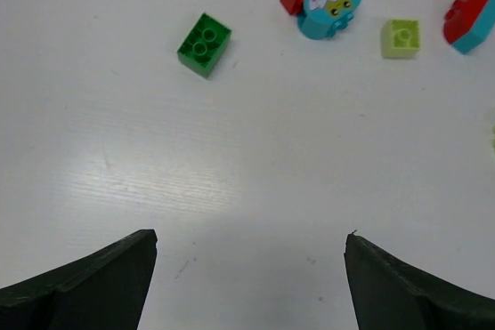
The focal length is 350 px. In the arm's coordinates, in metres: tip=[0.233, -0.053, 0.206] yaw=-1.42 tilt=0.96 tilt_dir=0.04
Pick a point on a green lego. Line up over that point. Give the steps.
Green lego: at (202, 49)
Where the gripper would land: (226, 232)
Error right in the picture ≈ -0.026 m
Error up in the picture ≈ 0.172 m
Picture right, in the arm's axes = (cos(yaw), sin(yaw)) = (cos(-1.42), sin(-1.42)) = (0.150, -0.989)
Picture up, in the arm's axes = (-sin(yaw), cos(yaw)) = (0.989, 0.150)
Move = error right * picture right + error up * picture up = -0.026 * (0.150, -0.989) + 0.172 * (0.989, 0.150) = (0.166, 0.052) m
Goal = tip + move = (0.233, -0.053) + (0.166, 0.052) = (0.399, -0.001) m
Distance to move = sqrt(0.166^2 + 0.052^2) = 0.174 m
Already lined up (within 0.02 m)? 0.174 >= 0.02, so no
